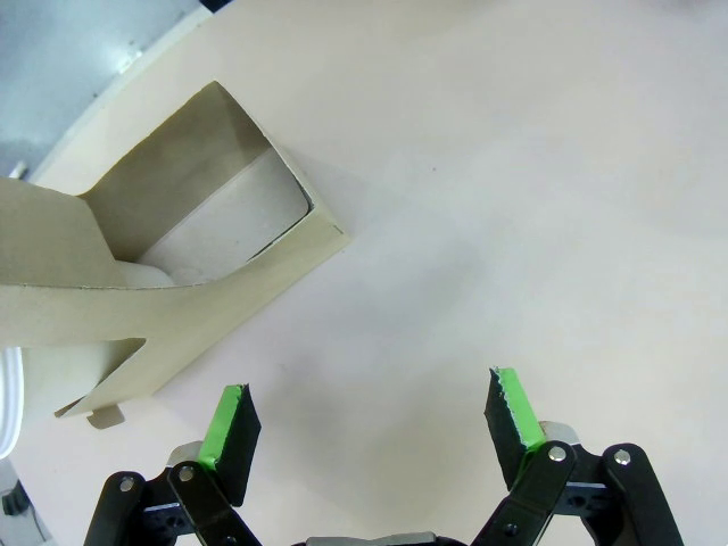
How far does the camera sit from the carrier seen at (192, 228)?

0.264m

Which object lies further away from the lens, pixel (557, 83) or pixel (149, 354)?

pixel (557, 83)

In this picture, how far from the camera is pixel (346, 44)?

0.261m

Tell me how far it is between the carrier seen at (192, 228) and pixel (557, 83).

0.269m

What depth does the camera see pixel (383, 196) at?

0.248m

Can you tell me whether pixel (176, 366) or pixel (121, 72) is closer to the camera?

pixel (176, 366)

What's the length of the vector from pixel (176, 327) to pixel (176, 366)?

0.071m

